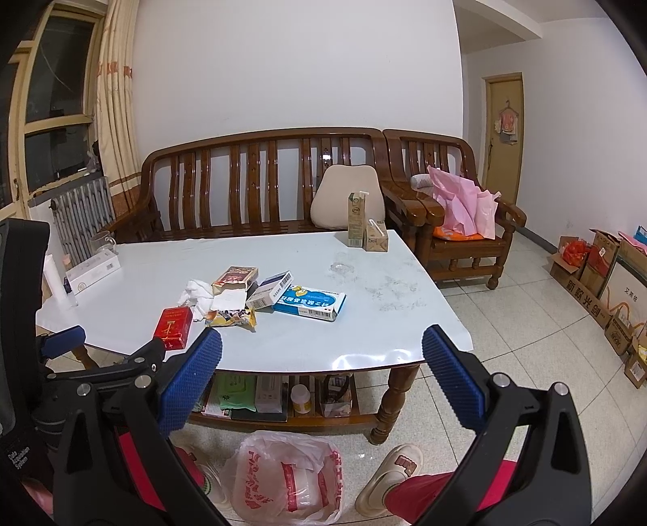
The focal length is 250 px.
Tell which is farther away: point [348, 379] or point [337, 208].
Answer:
point [337, 208]
Quick one: depth of point [457, 285]? Measure in metres.
Answer:
1.36
Estimate depth: point [422, 258]. Measure in metres.
Answer:
1.12
What's nearer the camera in this picture, point [294, 425] or point [245, 194]?
Answer:
point [294, 425]
How far does point [442, 77] lie from the point of view of this shot? Measure in metres.
Answer:
1.28
Please determine how far apart point [337, 208] and point [245, 194] are. Measure in metres.
Answer:
0.60
